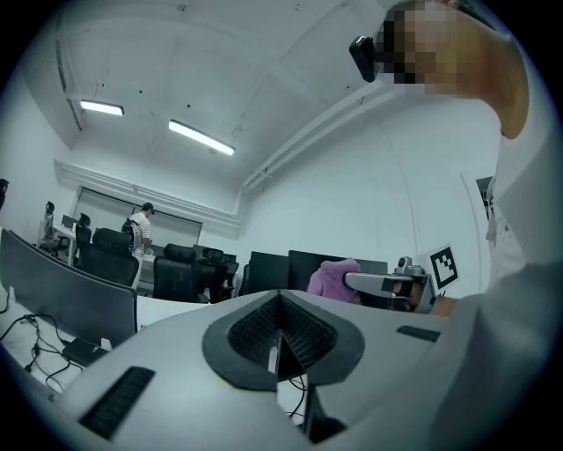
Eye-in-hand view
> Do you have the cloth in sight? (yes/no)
yes
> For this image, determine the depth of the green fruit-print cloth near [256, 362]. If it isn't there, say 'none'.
none
